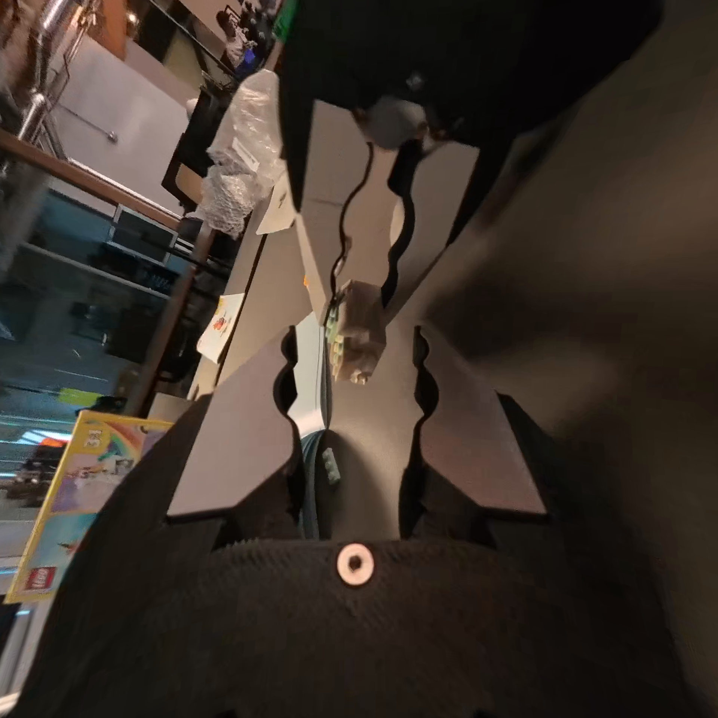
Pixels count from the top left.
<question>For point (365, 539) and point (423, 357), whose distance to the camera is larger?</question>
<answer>point (365, 539)</answer>
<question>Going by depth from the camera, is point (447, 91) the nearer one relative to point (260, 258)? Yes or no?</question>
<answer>yes</answer>
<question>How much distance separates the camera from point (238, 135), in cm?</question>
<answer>48.1</answer>
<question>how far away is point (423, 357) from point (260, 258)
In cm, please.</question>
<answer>45.6</answer>
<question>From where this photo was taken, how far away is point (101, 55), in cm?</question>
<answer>481.0</answer>
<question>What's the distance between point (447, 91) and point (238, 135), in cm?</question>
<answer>50.3</answer>
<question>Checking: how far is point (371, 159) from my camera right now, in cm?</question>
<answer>12.5</answer>
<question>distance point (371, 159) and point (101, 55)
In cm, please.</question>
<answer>784.7</answer>
